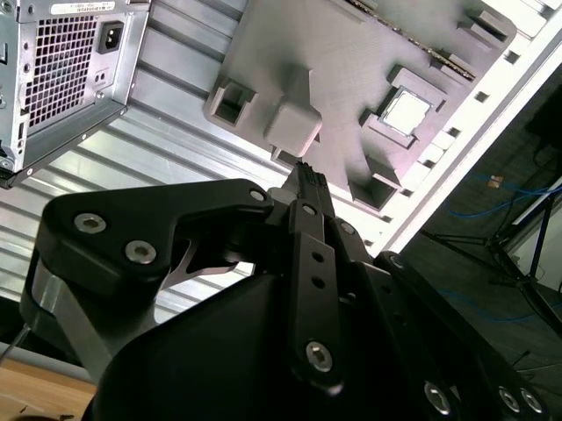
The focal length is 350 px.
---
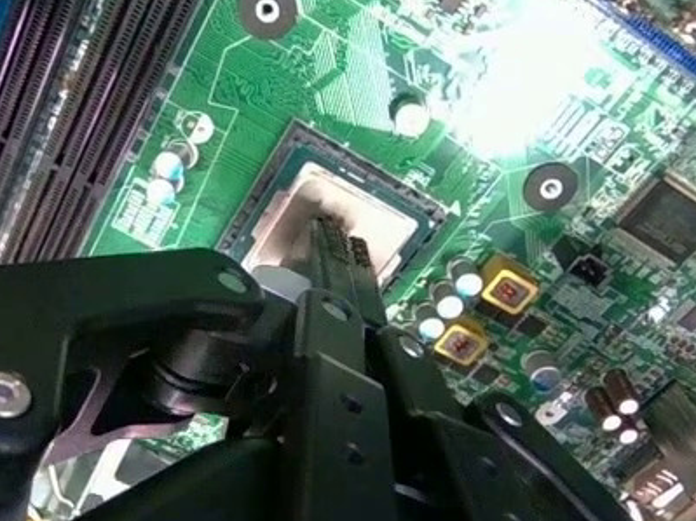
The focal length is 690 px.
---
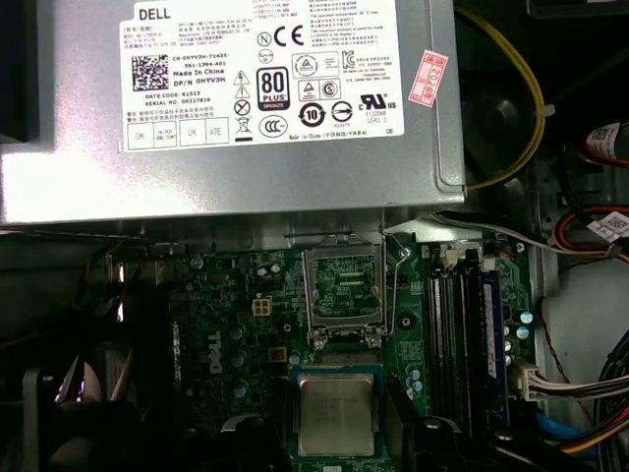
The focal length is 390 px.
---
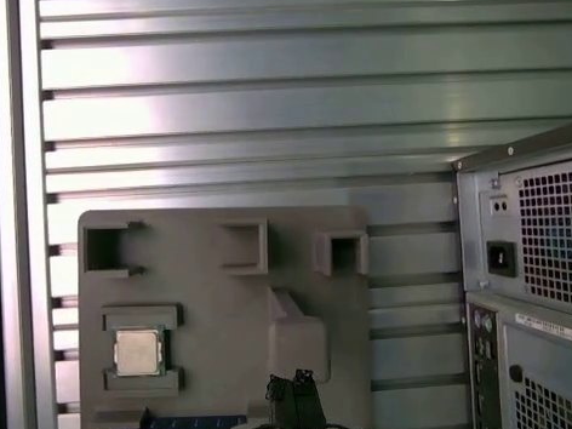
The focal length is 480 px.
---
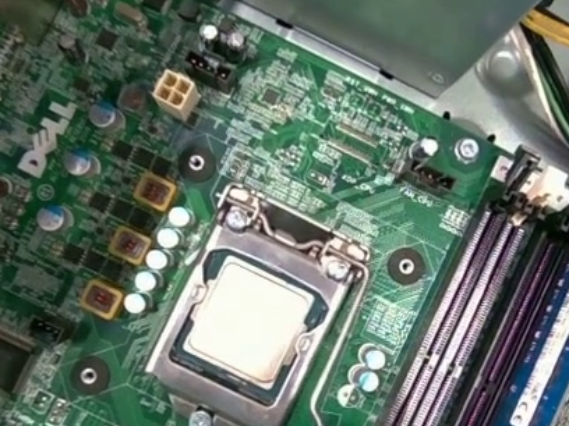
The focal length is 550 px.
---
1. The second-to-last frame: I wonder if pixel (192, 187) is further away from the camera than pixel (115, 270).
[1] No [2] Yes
2
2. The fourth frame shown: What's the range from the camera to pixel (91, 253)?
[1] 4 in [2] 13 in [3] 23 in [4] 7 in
2
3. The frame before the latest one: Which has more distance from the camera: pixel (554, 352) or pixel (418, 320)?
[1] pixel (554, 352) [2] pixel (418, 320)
2
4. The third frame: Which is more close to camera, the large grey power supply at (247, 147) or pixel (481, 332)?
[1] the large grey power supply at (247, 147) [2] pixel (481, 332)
1
